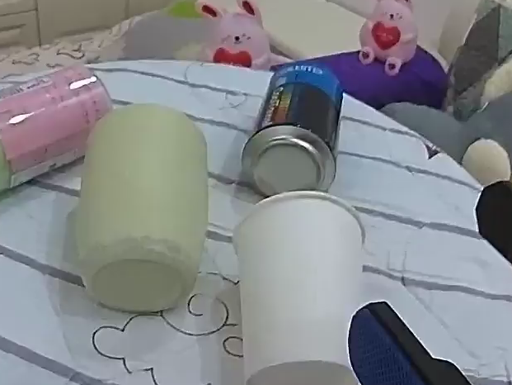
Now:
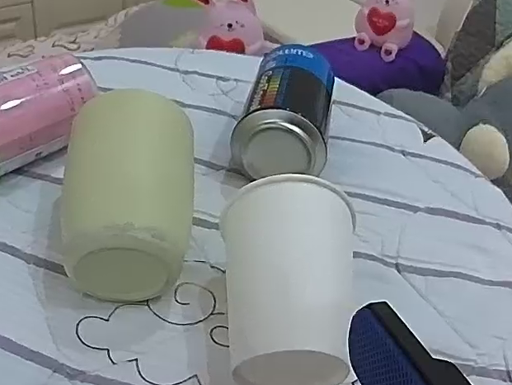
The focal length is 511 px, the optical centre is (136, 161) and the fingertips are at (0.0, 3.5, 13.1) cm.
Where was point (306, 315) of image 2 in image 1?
[318, 327]
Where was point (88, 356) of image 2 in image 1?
[104, 365]
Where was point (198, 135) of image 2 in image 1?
[211, 150]
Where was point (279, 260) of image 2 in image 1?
[292, 273]
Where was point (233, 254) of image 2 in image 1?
[247, 267]
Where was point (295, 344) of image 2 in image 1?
[307, 355]
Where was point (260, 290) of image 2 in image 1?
[274, 303]
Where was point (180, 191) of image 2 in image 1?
[194, 205]
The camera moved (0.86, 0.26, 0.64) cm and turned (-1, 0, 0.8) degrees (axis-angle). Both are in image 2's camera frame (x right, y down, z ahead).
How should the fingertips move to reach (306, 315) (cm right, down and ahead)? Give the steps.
Same point in image 1: (318, 327)
Lens distortion: too large to triangulate
Depth by eye ≈ 19.0 cm
Right of the camera ≈ 6.8 cm
Down from the camera ≈ 6.2 cm
Offset = (right, down, depth) - fingertips = (6.8, 6.2, 19.0) - (0.0, 3.5, 13.1) = (6.8, 2.7, 5.9) cm
Between the fingers? no
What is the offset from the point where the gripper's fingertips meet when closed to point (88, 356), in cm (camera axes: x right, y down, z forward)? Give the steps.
Same point in image 1: (104, 365)
Lens distortion: large, but it mostly cancels out here
Without the rotation = (104, 365) rotated by (1, 0, -0.8) degrees = (107, 355)
Shift in x = 107 - 88 = 19 px
Pixels from centre = 107 - 136 = -29 px
Depth = (focal length · move right - pixels from centre · move ahead) / shift = (511 · 0.86 - (-29) · 0.64) / 19 = (439.46 - (-18.56)) / 19 = 458.02 / 19 = 24.1 cm
Right of the camera ≈ -2.4 cm
Down from the camera ≈ 9.7 cm
Offset = (right, down, depth) - fingertips = (-2.4, 9.7, 24.1) - (0.0, 3.5, 13.1) = (-2.4, 6.2, 11.0) cm
Between the fingers? no
